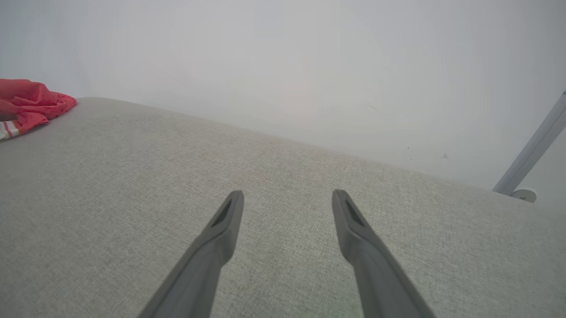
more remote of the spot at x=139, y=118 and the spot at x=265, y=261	The spot at x=139, y=118.
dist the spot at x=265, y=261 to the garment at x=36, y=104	502 millimetres.
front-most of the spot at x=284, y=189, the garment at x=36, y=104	The spot at x=284, y=189.
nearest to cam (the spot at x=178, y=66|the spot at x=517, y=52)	The spot at x=517, y=52.
